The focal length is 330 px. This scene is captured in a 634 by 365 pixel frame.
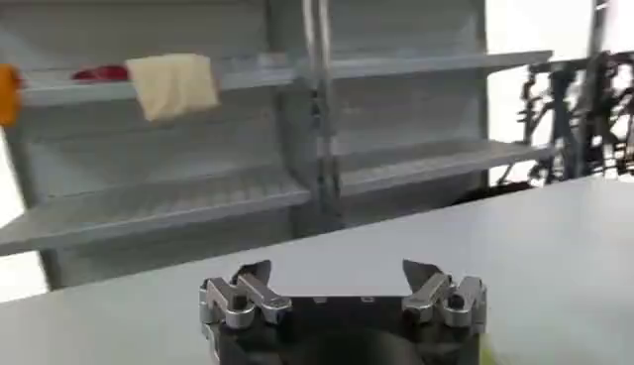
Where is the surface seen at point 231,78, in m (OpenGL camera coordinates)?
(-0.238, 0.295, -0.893)

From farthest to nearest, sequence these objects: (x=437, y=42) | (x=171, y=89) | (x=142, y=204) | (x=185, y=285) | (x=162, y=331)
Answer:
1. (x=437, y=42)
2. (x=142, y=204)
3. (x=171, y=89)
4. (x=185, y=285)
5. (x=162, y=331)

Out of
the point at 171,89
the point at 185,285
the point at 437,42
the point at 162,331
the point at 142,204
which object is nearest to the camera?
the point at 162,331

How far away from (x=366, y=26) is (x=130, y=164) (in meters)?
1.068

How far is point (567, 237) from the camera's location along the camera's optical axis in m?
0.480

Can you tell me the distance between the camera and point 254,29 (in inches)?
49.04

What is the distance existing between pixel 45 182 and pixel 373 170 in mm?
1158

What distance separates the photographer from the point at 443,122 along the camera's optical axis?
1520 millimetres

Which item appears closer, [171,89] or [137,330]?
[137,330]

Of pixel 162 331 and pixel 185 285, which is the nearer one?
pixel 162 331

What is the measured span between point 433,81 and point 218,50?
92.2 cm

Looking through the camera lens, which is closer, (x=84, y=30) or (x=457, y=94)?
(x=84, y=30)

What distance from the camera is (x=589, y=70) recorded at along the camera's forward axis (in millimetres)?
1168

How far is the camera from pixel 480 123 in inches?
61.83

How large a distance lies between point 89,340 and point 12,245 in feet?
2.303

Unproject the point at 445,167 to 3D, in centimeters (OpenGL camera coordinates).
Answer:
(44.7, 6.8, -114.7)

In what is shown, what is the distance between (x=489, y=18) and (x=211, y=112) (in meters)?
1.316

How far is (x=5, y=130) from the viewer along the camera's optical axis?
105.4 centimetres

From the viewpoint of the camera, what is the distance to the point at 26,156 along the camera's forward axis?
109.7 centimetres

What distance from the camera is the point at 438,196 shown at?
157.1 cm

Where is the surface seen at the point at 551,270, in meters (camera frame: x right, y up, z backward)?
(0.293, -0.105, -0.407)

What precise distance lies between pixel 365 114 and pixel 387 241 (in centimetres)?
97.7

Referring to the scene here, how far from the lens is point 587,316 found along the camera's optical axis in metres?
0.324
